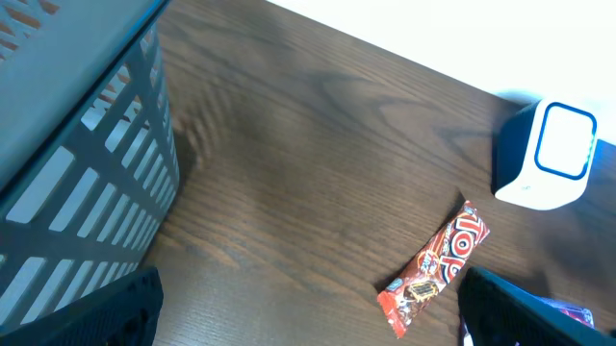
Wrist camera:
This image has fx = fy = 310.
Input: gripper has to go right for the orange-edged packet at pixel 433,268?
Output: Yes.
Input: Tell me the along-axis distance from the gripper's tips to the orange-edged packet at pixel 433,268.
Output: Approx. 194 millimetres.
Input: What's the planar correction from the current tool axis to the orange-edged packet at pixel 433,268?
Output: Right by 138 millimetres, down by 175 millimetres.
